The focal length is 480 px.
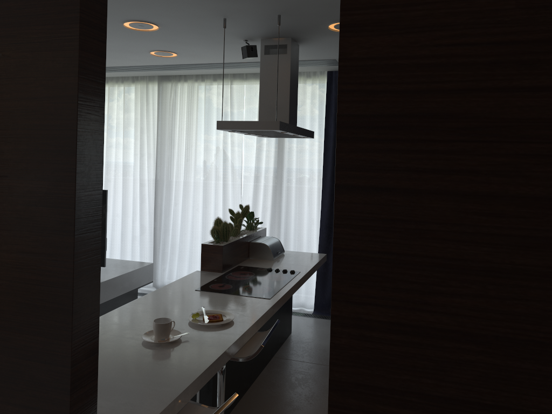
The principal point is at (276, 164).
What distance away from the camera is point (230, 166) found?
542cm

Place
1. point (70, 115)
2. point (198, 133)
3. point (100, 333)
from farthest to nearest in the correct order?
1. point (198, 133)
2. point (100, 333)
3. point (70, 115)

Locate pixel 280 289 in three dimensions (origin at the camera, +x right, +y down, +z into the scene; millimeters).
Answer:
(26, 815, 3112)

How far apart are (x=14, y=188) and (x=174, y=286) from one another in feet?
6.57

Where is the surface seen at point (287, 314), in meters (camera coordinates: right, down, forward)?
(0.10, 1.35, 4.28)

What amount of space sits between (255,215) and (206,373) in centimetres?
337

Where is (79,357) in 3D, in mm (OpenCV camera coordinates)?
(-508, 499, 1231)

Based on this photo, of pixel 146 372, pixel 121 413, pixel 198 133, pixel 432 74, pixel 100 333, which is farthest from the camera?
pixel 198 133

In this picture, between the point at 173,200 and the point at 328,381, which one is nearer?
the point at 328,381

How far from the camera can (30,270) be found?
4.06 ft

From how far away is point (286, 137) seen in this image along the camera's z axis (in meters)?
4.06

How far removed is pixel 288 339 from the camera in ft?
14.0

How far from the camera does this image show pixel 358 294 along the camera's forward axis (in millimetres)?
991

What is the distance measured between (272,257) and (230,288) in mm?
925

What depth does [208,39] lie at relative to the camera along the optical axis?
12.4 feet

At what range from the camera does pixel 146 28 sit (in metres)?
3.51

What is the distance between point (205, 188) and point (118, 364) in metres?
3.55

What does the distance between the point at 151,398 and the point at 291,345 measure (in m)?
2.64

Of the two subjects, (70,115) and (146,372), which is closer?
(70,115)

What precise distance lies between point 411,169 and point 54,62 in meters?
0.92

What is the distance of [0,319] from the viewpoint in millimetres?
1266

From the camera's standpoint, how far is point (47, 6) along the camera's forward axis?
1221 mm

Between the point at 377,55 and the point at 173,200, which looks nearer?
the point at 377,55
